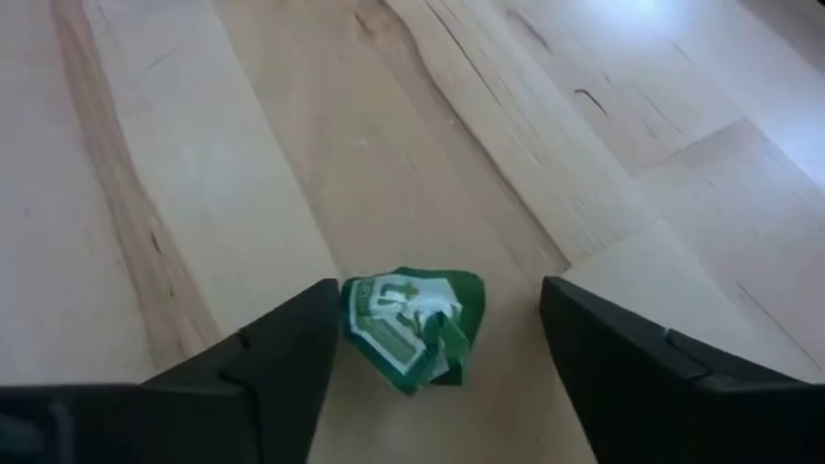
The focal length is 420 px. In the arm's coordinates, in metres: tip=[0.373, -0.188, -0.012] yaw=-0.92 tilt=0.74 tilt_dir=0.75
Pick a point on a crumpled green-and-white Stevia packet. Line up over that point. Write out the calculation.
Crumpled green-and-white Stevia packet: at (413, 325)
Where the gripper would land: (451, 302)
Gap right in the image ≈ -0.008 m
Gap up in the image ≈ -0.009 m
Image right, in the arm's axes = (cos(yaw), sin(yaw)) = (cos(-0.92), sin(-0.92)) = (0.606, -0.796)
Image up, in the arm's axes = (-sin(yaw), cos(yaw)) = (0.796, 0.606)
Move = gap right × image right + gap up × image up = -0.008 × (0.606, -0.796) + (-0.009) × (0.796, 0.606) = (-0.012, 0.001) m
Goal = tip + move = (0.373, -0.188) + (-0.012, 0.001) = (0.361, -0.187) m
Length of the move = √((-0.012)² + 0.001²) = 0.012 m
Lined up before moving (within 0.02 m)? 0.012 < 0.02, so yes
